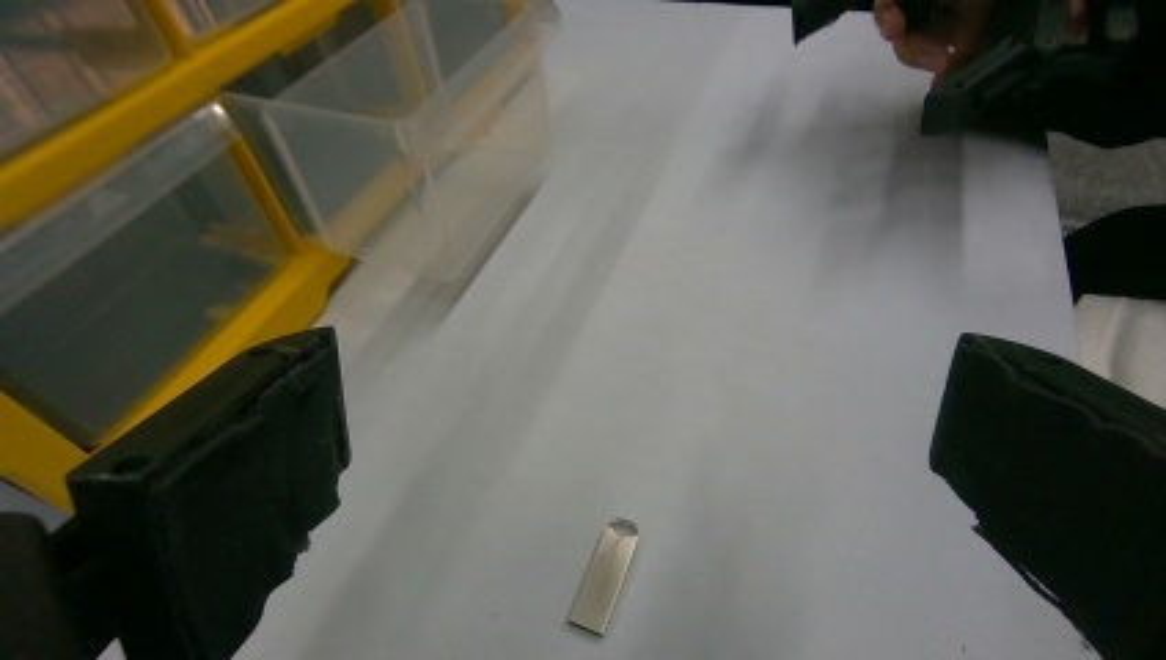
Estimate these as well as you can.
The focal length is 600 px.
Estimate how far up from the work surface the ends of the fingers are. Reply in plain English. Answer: The tips are 11.5cm up.
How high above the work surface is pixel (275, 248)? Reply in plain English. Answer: It's 3.2cm up.
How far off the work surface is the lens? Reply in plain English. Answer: The camera is at 20.6cm.
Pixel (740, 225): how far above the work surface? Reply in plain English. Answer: Its height is 0.0cm.
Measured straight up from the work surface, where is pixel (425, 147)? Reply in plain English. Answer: Its height is 9.3cm.
